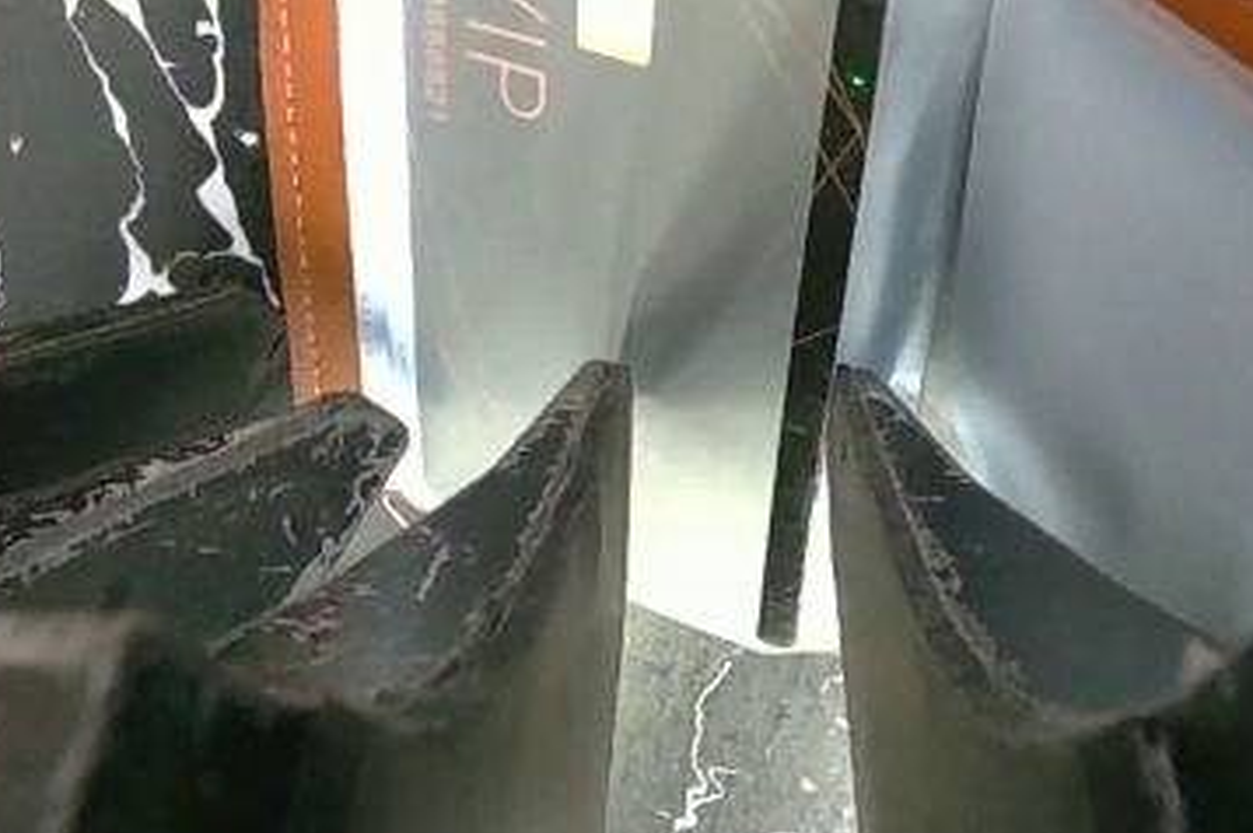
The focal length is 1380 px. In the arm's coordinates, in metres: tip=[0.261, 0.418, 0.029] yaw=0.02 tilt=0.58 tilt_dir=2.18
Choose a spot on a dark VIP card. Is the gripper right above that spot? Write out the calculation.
Dark VIP card: pixel (638, 68)
Spot straight below the gripper: (743, 396)
Gap right in the image ≈ -0.010 m
Gap up in the image ≈ 0.036 m
Image right, in the arm's axes = (cos(yaw), sin(yaw)) = (cos(0.02), sin(0.02)) = (1.000, 0.020)
Image up, in the arm's axes = (-sin(yaw), cos(yaw)) = (-0.020, 1.000)
Move = gap right · image right + gap up · image up = -0.010 · (1.000, 0.020) + 0.036 · (-0.020, 1.000) = (-0.011, 0.036) m
New position = tip + move = (0.261, 0.418) + (-0.011, 0.036) = (0.250, 0.454) m
Length of the move = √((-0.011)² + 0.036²) = 0.038 m
Lined up (within 0.02 m)? 0.038 ≥ 0.02, so no
